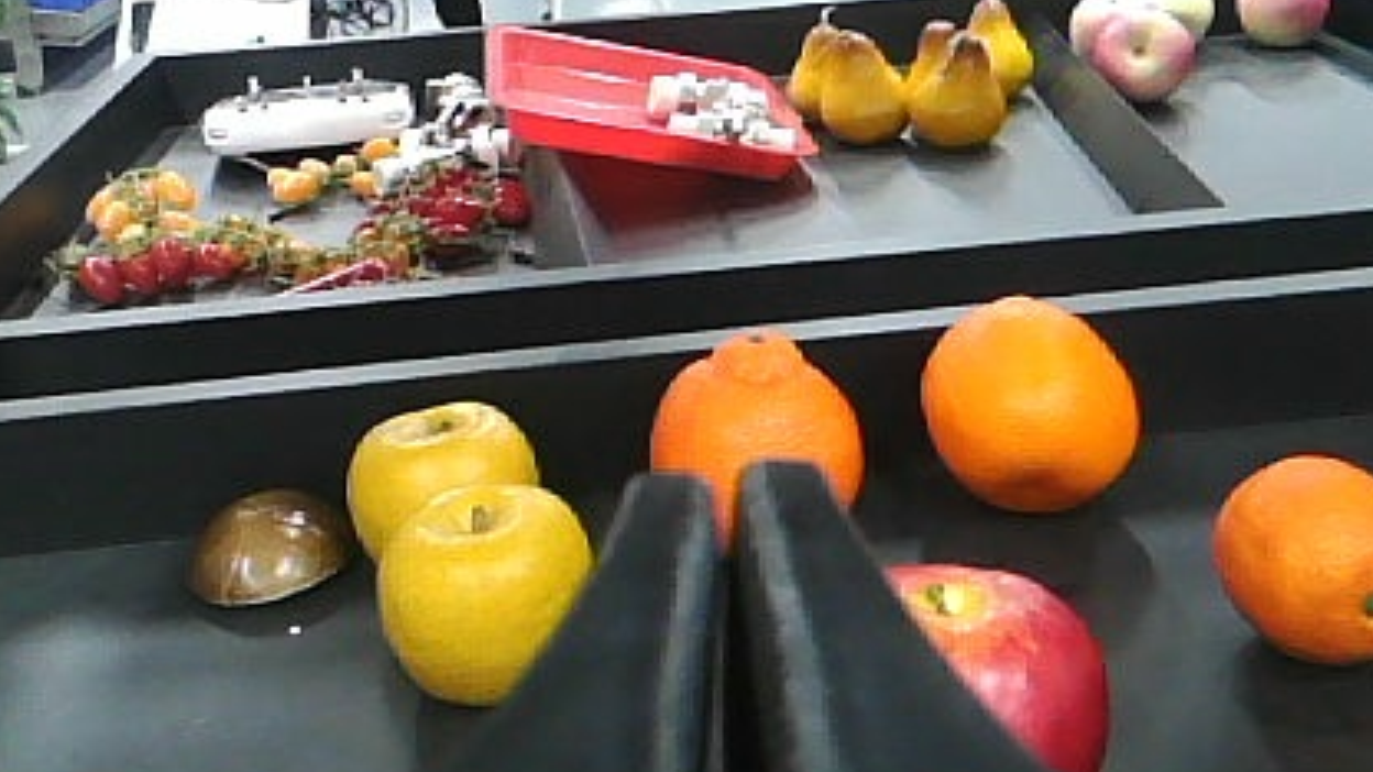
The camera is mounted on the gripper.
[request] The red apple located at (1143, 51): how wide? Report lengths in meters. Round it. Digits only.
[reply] 0.08
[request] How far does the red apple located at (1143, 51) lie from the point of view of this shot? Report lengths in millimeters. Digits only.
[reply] 1339
